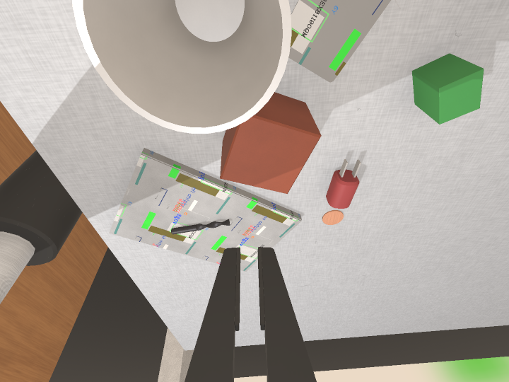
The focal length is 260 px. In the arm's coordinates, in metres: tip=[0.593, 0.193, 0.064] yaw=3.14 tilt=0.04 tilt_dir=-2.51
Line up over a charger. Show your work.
Charger: pixel (343, 186)
Going straight down, the gripper lands at: (245, 168)
Error right in the picture ≈ 0.094 m
Error up in the picture ≈ -0.049 m
Picture right, in the arm's axes = (cos(yaw), sin(yaw)) = (cos(3.14), sin(3.14)) = (-1.000, 0.002)
Picture up, in the arm's axes = (-sin(yaw), cos(yaw)) = (-0.002, -1.000)
Move = error right · picture right + error up · picture up = 0.094 · (-1.000, 0.002) + (-0.049) · (-0.002, -1.000) = (-0.094, 0.049) m
New position = tip + move = (0.593, 0.193) + (-0.094, 0.049) = (0.499, 0.242) m
Distance to move = √((-0.094)² + 0.049²) = 0.106 m
Lined up already (within 0.02 m)? 0.106 ≥ 0.02, so no
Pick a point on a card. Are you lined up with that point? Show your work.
Card: pixel (331, 32)
Going straight down, the gripper lands at: (245, 168)
Error right in the picture ≈ 0.063 m
Error up in the picture ≈ 0.075 m
Picture right, in the arm's axes = (cos(yaw), sin(yaw)) = (cos(3.14), sin(3.14)) = (-1.000, 0.002)
Picture up, in the arm's axes = (-sin(yaw), cos(yaw)) = (-0.002, -1.000)
Move = error right · picture right + error up · picture up = 0.063 · (-1.000, 0.002) + 0.075 · (-0.002, -1.000) = (-0.063, -0.075) m
New position = tip + move = (0.593, 0.193) + (-0.063, -0.075) = (0.530, 0.118) m
Distance to move = √((-0.063)² + (-0.075)²) = 0.098 m
Lined up (within 0.02 m)? 0.098 ≥ 0.02, so no
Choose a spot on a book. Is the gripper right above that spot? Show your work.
Book: pixel (194, 201)
Going straight down, the gripper lands at: (245, 168)
Error right in the picture ≈ -0.054 m
Error up in the picture ≈ -0.076 m
Picture right, in the arm's axes = (cos(yaw), sin(yaw)) = (cos(3.14), sin(3.14)) = (-1.000, 0.002)
Picture up, in the arm's axes = (-sin(yaw), cos(yaw)) = (-0.002, -1.000)
Move = error right · picture right + error up · picture up = -0.054 · (-1.000, 0.002) + (-0.076) · (-0.002, -1.000) = (0.054, 0.076) m
New position = tip + move = (0.593, 0.193) + (0.054, 0.076) = (0.647, 0.269) m
Distance to move = √(0.054² + 0.076²) = 0.093 m
Lined up (within 0.02 m)? 0.093 ≥ 0.02, so no
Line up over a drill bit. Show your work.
Drill bit: pixel (198, 227)
Going straight down, the gripper lands at: (245, 168)
Error right in the picture ≈ -0.055 m
Error up in the picture ≈ -0.112 m
Picture right, in the arm's axes = (cos(yaw), sin(yaw)) = (cos(3.14), sin(3.14)) = (-1.000, 0.002)
Picture up, in the arm's axes = (-sin(yaw), cos(yaw)) = (-0.002, -1.000)
Move = error right · picture right + error up · picture up = -0.055 · (-1.000, 0.002) + (-0.112) · (-0.002, -1.000) = (0.055, 0.112) m
New position = tip + move = (0.593, 0.193) + (0.055, 0.112) = (0.648, 0.305) m
Distance to move = √(0.055² + 0.112²) = 0.125 m
Lined up already (within 0.02 m)? 0.125 ≥ 0.02, so no
